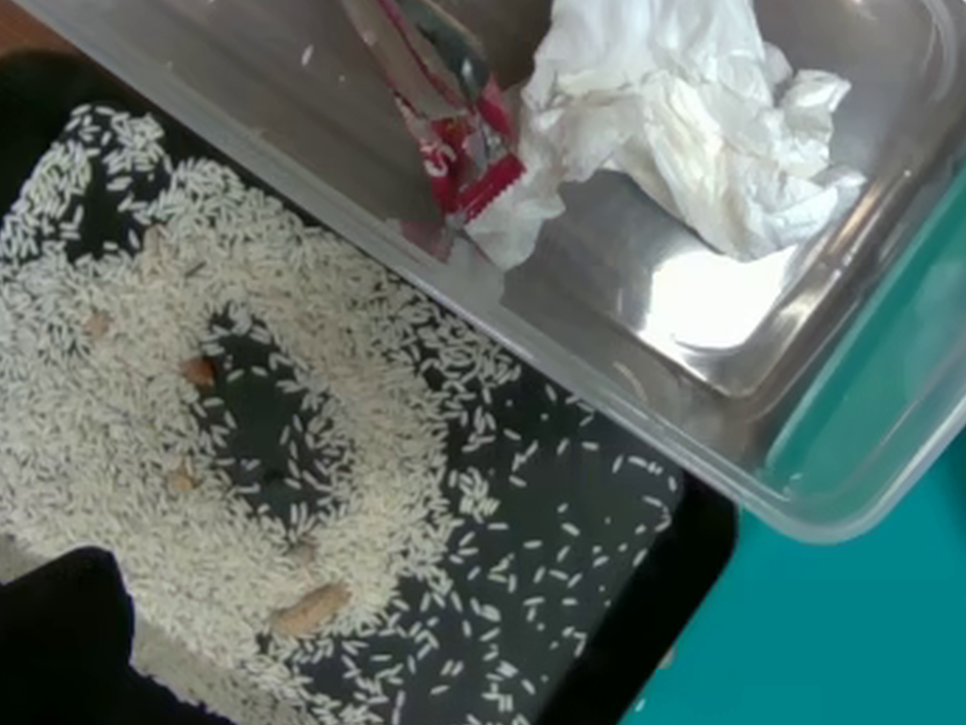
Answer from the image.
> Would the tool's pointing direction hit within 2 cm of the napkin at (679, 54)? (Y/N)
N
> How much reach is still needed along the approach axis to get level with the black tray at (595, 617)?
Roughly 16.6 cm.
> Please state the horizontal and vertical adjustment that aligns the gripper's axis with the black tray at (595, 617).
Right by 1.0 cm, down by 17.7 cm.
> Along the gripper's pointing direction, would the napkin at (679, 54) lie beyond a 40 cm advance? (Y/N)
N
